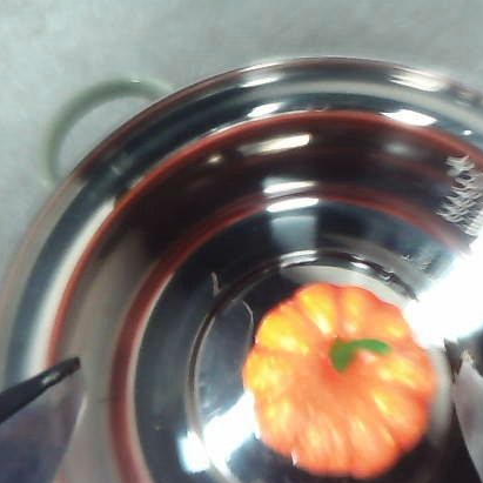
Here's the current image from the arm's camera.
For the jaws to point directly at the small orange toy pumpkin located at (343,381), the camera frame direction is down.
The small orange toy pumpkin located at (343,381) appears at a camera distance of 19.8 cm.
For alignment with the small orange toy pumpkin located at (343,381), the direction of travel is right.
